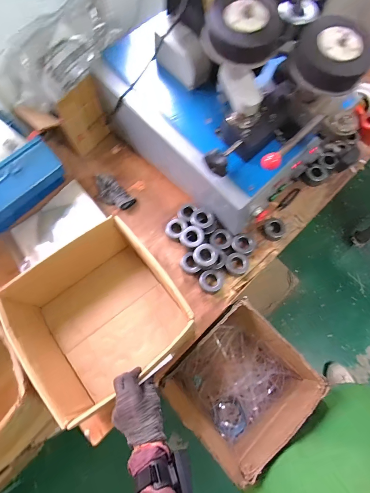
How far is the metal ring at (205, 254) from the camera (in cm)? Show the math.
Edge pixels: (192, 255), (218, 255)
Physical size ≈ 7.0 cm
Size in pixels = 218 − 192 = 26 px
Focal length ≈ 270 px
Depth = focal length × physical size / size in pixels = 270 × 7.0 / 26 = 72.7 cm
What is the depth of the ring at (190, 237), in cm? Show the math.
Edge pixels: (179, 237), (204, 237)
Physical size ≈ 6.9 cm
Size in pixels = 204 − 179 = 25 px
Depth = focal length × physical size / size in pixels = 270 × 6.9 / 25 = 74.5 cm
